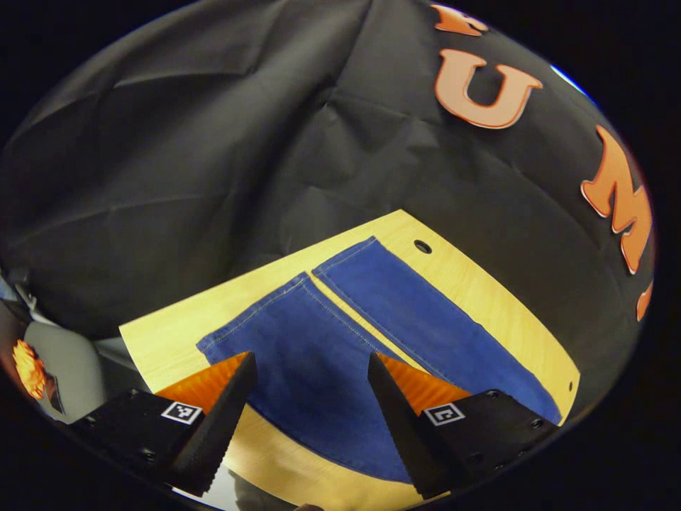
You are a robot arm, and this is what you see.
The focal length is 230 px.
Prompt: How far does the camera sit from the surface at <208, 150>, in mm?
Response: About 459mm.

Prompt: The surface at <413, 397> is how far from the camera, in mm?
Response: I'd say 84mm.

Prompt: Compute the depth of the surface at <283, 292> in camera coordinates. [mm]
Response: It's roughly 324mm from the lens.

